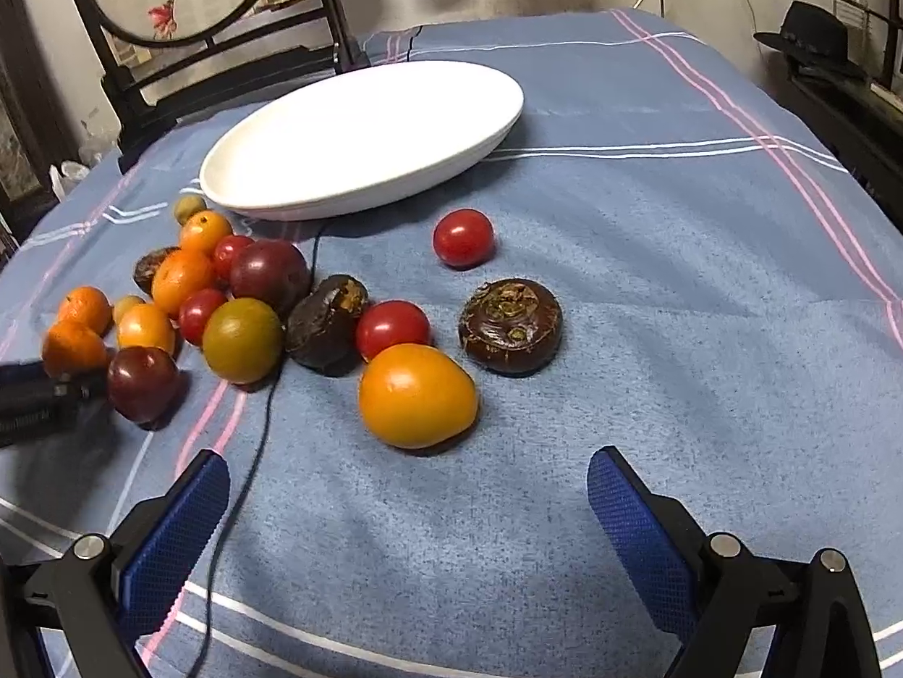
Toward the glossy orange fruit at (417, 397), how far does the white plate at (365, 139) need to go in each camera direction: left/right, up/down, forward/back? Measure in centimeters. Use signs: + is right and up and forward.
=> [3.9, -17.5, -19.8]
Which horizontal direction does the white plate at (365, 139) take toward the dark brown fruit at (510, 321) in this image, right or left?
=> right
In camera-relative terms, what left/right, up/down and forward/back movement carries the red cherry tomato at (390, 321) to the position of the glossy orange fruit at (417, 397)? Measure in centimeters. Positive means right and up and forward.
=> [1.0, -2.5, -3.1]
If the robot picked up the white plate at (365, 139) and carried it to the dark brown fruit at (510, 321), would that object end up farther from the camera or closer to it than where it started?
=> closer
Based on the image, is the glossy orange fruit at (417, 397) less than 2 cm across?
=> No
